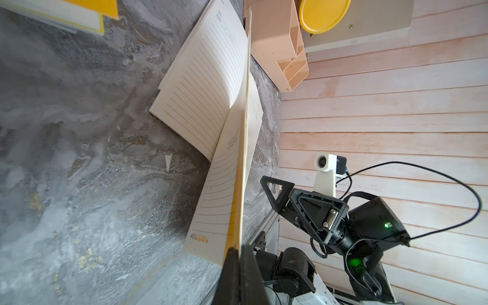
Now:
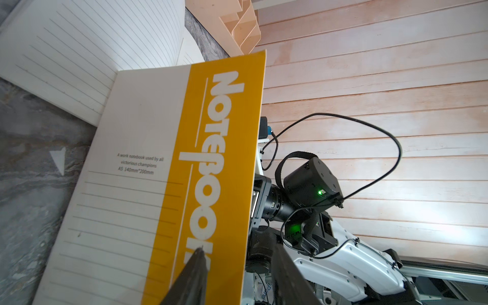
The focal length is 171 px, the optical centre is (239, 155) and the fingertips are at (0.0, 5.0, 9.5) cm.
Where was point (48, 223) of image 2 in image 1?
[156, 202]
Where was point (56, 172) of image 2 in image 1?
[165, 169]
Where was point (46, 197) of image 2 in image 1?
[158, 185]
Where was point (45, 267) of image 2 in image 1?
[151, 231]
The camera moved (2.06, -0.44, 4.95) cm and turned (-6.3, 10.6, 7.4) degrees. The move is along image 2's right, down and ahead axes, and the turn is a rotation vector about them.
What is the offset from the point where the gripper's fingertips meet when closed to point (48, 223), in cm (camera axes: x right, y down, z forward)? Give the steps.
Same point in image 1: (156, 202)
Lens distortion: small
Without the rotation = (156, 202) rotated by (6.3, -10.6, -7.4) degrees = (122, 200)
Shift in x = 122 − 48 = 74 px
Pixels from centre = 122 − 239 = -117 px
Depth = (focal length × move right − pixels from centre × move ahead) / shift = (171 × 2.06 − (-117) × 4.95) / 74 = (352.26 − (-579.15)) / 74 = 931.41 / 74 = 12.6 cm
Right of the camera ≈ -14.2 cm
Down from the camera ≈ 4.7 cm
Offset = (right, down, depth) − fingertips = (-14.2, 4.7, 12.6) − (0.0, 5.0, 9.5) = (-14.2, -0.3, 3.1) cm
If I closed now, would that point be between the fingertips? no
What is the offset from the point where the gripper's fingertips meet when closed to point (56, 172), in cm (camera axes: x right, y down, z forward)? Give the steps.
Same point in image 1: (165, 169)
Lens distortion: small
Without the rotation = (165, 169) rotated by (6.3, -10.6, -7.4) degrees = (126, 163)
Shift in x = 126 − 56 = 70 px
Pixels from centre = 126 − 239 = -113 px
Depth = (focal length × move right − pixels from centre × move ahead) / shift = (171 × 2.06 − (-113) × 4.95) / 70 = (352.26 − (-559.35)) / 70 = 911.61 / 70 = 13.0 cm
Right of the camera = (x − centre x) × depth / focal length = (56 − 239) × 13.0 / 171 = -13.9 cm
Down from the camera = (y − centre y) × depth / focal length = (172 − 155) × 13.0 / 171 = 1.3 cm
Offset = (right, down, depth) − fingertips = (-13.9, 1.3, 13.0) − (0.0, 5.0, 9.5) = (-13.9, -3.7, 3.5) cm
If I closed now, would that point be between the fingertips? no
